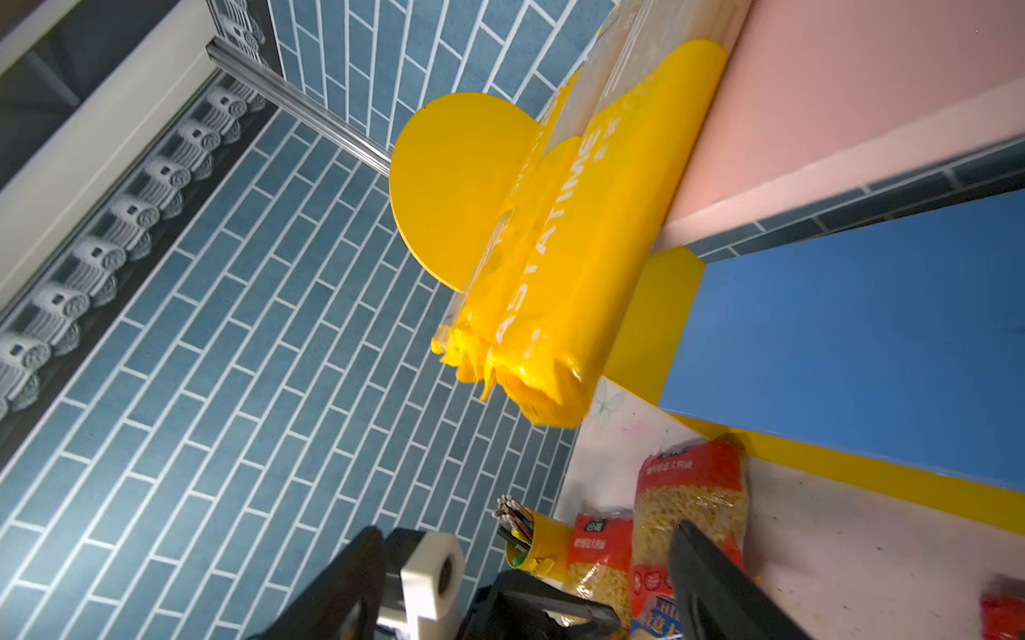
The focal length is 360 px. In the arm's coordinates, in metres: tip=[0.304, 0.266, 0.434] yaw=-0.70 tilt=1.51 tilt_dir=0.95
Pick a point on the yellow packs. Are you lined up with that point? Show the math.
Yellow packs: pixel (554, 278)
Where the gripper would land if lowered vertically: below the image
Offset right in the image ~ 0.035 m
Offset up in the image ~ 0.081 m
Image right, in the arm's axes = (cos(yaw), sin(yaw)) = (cos(-0.70), sin(-0.70)) = (0.765, -0.644)
Image up, in the arm's axes = (-sin(yaw), cos(yaw)) = (0.644, 0.765)
Move = offset right * image right + offset up * image up = 0.035 * (0.765, -0.644) + 0.081 * (0.644, 0.765) = (0.079, 0.039) m
Target = tip + move = (0.304, 0.266) + (0.079, 0.039) = (0.383, 0.305) m
Distance to move = sqrt(0.079**2 + 0.039**2) = 0.088 m
Lined up (within 0.02 m)? 0.088 >= 0.02, so no
